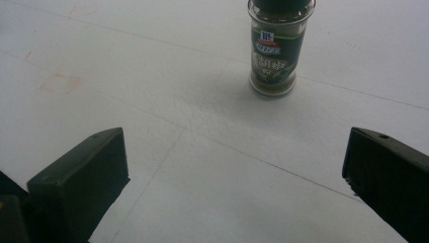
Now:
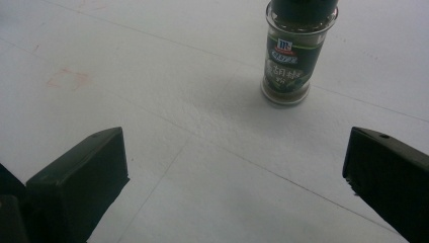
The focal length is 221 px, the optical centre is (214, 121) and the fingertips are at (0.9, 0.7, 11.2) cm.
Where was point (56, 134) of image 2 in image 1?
[51, 136]
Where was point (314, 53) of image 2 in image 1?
[296, 43]
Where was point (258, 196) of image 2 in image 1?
[250, 185]
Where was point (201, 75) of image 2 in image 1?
[191, 72]
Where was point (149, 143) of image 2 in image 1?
[142, 140]
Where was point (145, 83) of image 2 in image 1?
[137, 83]
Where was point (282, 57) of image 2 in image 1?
[266, 48]
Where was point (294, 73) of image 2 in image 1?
[279, 64]
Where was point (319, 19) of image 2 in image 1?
[297, 9]
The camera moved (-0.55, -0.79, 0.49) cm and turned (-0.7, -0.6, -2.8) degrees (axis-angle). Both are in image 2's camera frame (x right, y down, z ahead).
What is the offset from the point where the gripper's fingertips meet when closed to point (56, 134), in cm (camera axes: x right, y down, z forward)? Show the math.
In image 1: (51, 136)
Lens distortion: small
Corrected for the turn = (51, 136) rotated by (0.7, 0.6, 2.8) degrees = (54, 125)
Shift in y = 125 − 134 = -9 px, too small to triangulate
Estimated depth ≈ 21.4 cm
Right of the camera ≈ -15.5 cm
Down from the camera ≈ 1.3 cm
From the fingertips = (right, down, depth) − fingertips = (-15.5, 1.3, 21.4) − (0.9, 0.7, 11.2) = (-16.4, 0.6, 10.2) cm
If I closed now, would that point be between the fingertips? no
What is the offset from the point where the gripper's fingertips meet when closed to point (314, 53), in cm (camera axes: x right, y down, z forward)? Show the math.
In image 1: (296, 43)
Lens distortion: small
Corrected for the turn = (296, 43) rotated by (0.7, 0.6, 2.8) degrees = (303, 44)
Shift in x = 303 − 314 = -11 px
Pixels from centre = 303 − 214 = 89 px
Depth = (focal length × move right − pixels from centre × move ahead) ÷ shift = (221 × (-0.55) − 89 × 0.49) ÷ (-11) = (-121.55 − 43.61) ÷ (-11) = -165.16 ÷ (-11) = 15.0 cm
Right of the camera = (x − centre x) × depth ÷ focal length = (314 − 214) × 15.0 ÷ 221 = 6.8 cm
Down from the camera = (y − centre y) × depth ÷ focal length = (53 − 121) × 15.0 ÷ 221 = -4.6 cm
From the fingertips = (right, down, depth) − fingertips = (6.8, -4.6, 15.0) − (0.9, 0.7, 11.2) = (5.9, -5.3, 3.8) cm
If I closed now, would that point be between the fingertips? no
